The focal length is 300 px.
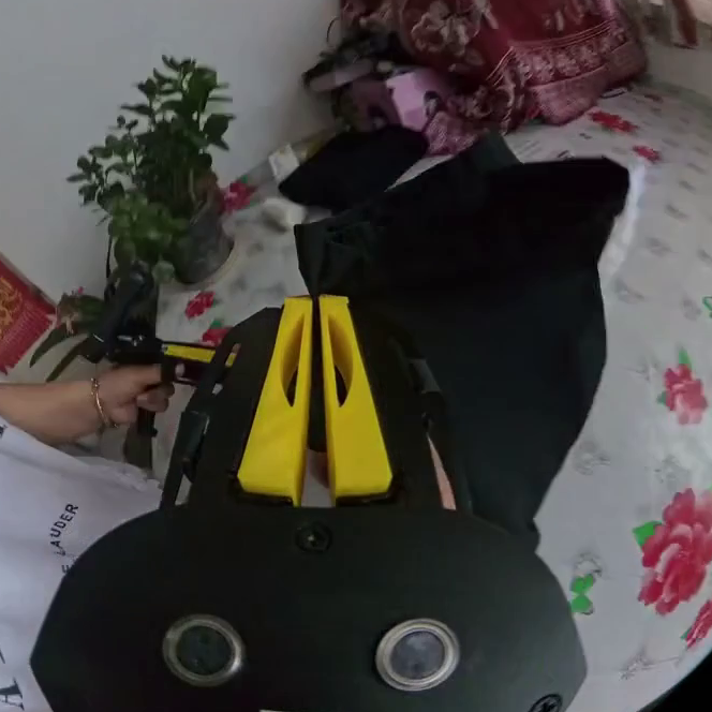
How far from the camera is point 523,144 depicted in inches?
19.66

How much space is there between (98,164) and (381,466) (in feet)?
2.098

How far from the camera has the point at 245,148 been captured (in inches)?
28.36

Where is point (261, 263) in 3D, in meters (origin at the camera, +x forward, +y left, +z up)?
(0.550, 0.184, 0.180)

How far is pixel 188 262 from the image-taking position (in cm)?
49.6

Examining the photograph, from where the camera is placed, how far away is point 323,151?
0.617 m

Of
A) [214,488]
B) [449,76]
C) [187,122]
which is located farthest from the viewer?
[449,76]

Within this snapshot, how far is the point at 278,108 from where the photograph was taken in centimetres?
65.2

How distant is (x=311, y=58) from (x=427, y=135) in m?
0.423

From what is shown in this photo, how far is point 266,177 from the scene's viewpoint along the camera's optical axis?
729mm

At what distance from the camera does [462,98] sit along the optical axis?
18.88 inches

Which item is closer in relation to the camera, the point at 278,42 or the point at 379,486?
the point at 379,486

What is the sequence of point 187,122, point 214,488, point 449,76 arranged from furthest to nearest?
point 449,76 → point 187,122 → point 214,488

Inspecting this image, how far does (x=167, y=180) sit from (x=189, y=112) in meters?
0.125

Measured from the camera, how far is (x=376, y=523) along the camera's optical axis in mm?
53

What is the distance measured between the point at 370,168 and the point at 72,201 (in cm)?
89.6

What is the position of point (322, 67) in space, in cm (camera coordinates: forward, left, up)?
(50.4, 5.1, 68.1)

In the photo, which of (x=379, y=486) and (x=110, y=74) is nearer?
(x=379, y=486)

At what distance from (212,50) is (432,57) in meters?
0.563

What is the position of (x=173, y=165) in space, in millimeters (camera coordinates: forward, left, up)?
(372, 299, 312)

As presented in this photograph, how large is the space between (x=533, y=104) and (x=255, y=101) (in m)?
0.727

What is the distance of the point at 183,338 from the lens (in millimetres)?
513

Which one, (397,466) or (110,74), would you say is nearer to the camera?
(397,466)
